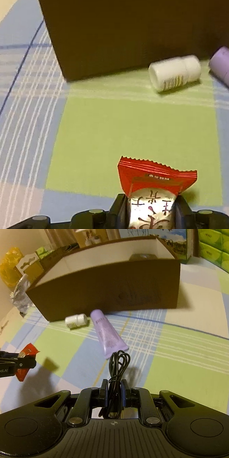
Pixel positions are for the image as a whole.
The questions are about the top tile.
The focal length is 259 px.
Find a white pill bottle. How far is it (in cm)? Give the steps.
Pixel: (174, 76)
Endpoints: (172, 58), (179, 87)
Apparent span = sqrt((179 - 172)**2 + (87 - 58)**2) = 30 px
True span ~ 2.9 cm
Depth = focal length * true span / apparent span = 259 * 2.9 / 30 = 25.0 cm
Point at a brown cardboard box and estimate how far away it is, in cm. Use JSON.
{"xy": [186, 17], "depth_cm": 21.5}
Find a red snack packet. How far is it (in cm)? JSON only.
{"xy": [153, 198], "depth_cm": 13.8}
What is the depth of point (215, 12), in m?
0.216
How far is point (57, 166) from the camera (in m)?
0.208
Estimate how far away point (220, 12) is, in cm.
21.7
